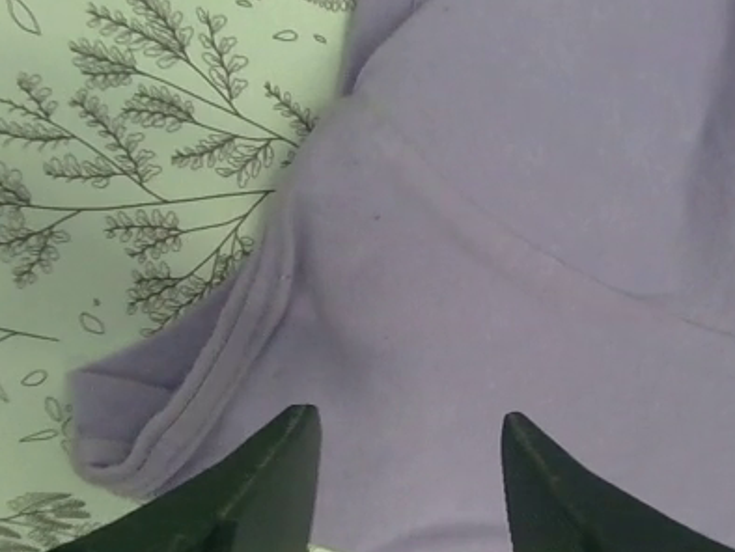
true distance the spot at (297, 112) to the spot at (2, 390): 10.6 cm
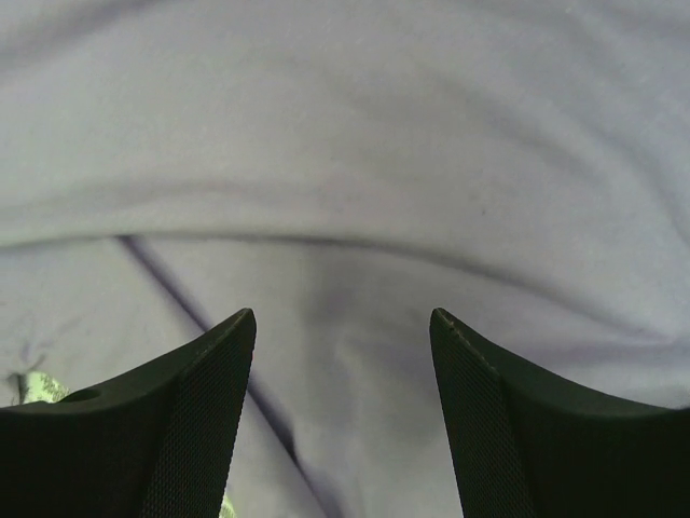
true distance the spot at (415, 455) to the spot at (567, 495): 15.2 cm
